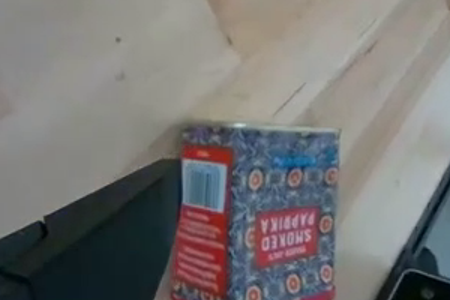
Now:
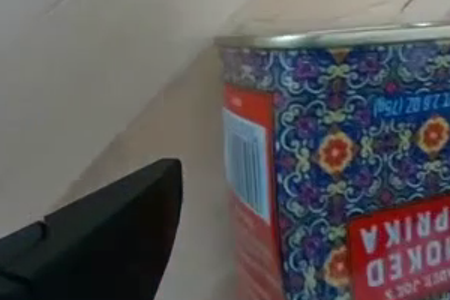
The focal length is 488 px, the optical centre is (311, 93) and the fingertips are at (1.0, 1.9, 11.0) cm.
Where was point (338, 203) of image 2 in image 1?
[254, 204]
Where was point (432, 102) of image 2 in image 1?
[296, 161]
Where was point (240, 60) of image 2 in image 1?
[209, 133]
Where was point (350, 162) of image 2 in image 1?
[260, 185]
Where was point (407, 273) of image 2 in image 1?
[278, 246]
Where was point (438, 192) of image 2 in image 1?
[294, 206]
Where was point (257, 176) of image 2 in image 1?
[216, 189]
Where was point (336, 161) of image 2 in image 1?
[255, 184]
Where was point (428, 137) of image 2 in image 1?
[292, 178]
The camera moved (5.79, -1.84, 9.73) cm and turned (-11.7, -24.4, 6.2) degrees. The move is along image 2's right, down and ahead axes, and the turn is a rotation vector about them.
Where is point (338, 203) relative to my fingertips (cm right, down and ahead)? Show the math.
Match in image 1: (254, 204)
Lens distortion: small
Without the rotation = (254, 204) rotated by (11.7, 24.4, -6.2) degrees = (474, 98)
Disparity in x = 474 − 338 = 136 px
Pixels from centre = 474 − 311 = 163 px
Depth = (focal length × move right − pixels from centre × move ahead) / disparity = (488 × 5.79 − 163 × 9.73) / 136 = (2825.52 − 1585.99) / 136 = 1239.53 / 136 = 9.1 cm
Right of the camera = (x − centre x) × depth / focal length = (338 − 311) × 9.1 / 488 = 0.5 cm
Down from the camera = (y − centre y) × depth / focal length = (203 − 93) × 9.1 / 488 = 2.1 cm
From the fingertips = (right, down, depth) − fingertips = (0.5, 2.1, 9.1) − (1.0, 1.9, 11.0) = (-0.5, 0.2, -1.9) cm
Would closing now pinch that exact spot? yes
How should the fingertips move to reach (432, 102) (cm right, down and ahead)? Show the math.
Match in image 1: (296, 161)
Lens distortion: small
Without the rotation = (296, 161) rotated by (11.7, 24.4, -6.2) degrees = (517, 50)
Disparity in x = 517 − 432 = 85 px
Pixels from centre = 517 − 311 = 206 px
Depth = (focal length × move right − pixels from centre × move ahead) / disparity = (488 × 5.79 − 206 × 9.73) / 85 = (2825.52 − 2004.38) / 85 = 821.14 / 85 = 9.7 cm
Right of the camera = (x − centre x) × depth / focal length = (432 − 311) × 9.7 / 488 = 2.4 cm
Down from the camera = (y − centre y) × depth / focal length = (102 − 93) × 9.7 / 488 = 0.2 cm
From the fingertips = (right, down, depth) − fingertips = (2.4, 0.2, 9.7) − (1.0, 1.9, 11.0) = (1.4, -1.7, -1.3) cm
Would closing now pinch that exact spot? no
